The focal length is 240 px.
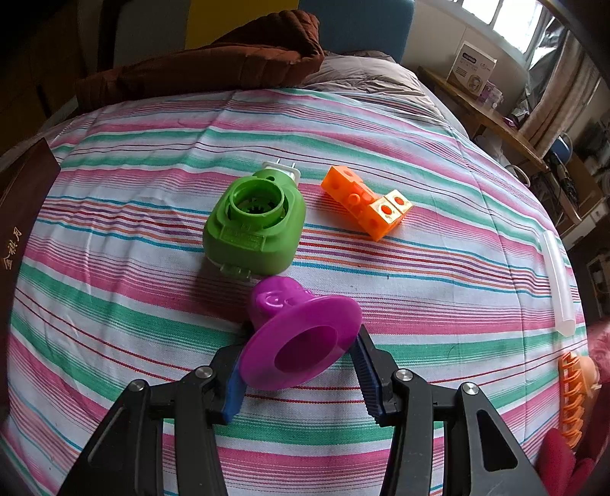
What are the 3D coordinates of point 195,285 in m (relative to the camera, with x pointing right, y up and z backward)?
(-0.062, -0.011, -0.125)

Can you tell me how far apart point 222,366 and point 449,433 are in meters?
0.091

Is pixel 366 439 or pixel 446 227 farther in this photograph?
pixel 446 227

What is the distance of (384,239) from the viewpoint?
162 millimetres

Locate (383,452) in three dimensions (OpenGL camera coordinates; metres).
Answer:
(0.044, -0.102, -0.093)

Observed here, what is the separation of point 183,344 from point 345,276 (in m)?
0.103

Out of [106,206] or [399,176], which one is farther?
[399,176]

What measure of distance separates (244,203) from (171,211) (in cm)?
7.0

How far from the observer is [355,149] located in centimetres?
20.8

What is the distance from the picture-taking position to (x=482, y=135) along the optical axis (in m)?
0.587

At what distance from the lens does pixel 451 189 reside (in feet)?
0.688

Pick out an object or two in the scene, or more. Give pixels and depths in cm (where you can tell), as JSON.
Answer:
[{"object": "clear tube", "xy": [558, 282]}, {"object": "purple funnel-shaped toy", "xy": [298, 336]}, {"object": "bed cover", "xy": [114, 304], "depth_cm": 10.8}]

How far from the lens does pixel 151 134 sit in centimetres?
18.4

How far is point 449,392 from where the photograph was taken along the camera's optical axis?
6.8 cm

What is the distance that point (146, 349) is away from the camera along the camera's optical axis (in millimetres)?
102

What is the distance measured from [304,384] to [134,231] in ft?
0.490

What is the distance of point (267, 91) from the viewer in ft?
0.809

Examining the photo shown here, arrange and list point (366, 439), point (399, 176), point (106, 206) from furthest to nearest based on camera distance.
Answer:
point (399, 176), point (106, 206), point (366, 439)
